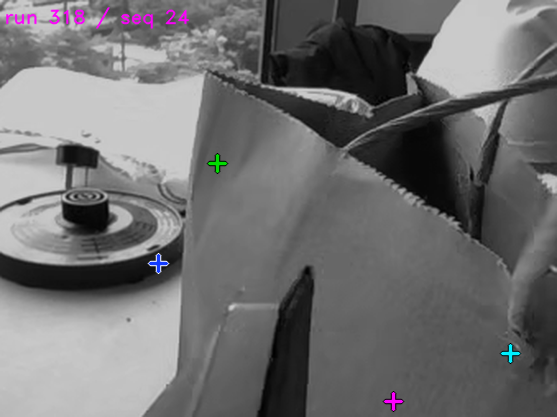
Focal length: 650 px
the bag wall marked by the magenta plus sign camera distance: 12 cm
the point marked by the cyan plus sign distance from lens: 11 cm
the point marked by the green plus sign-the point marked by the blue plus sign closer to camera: The point marked by the green plus sign
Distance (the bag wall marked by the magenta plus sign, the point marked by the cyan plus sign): 3 cm
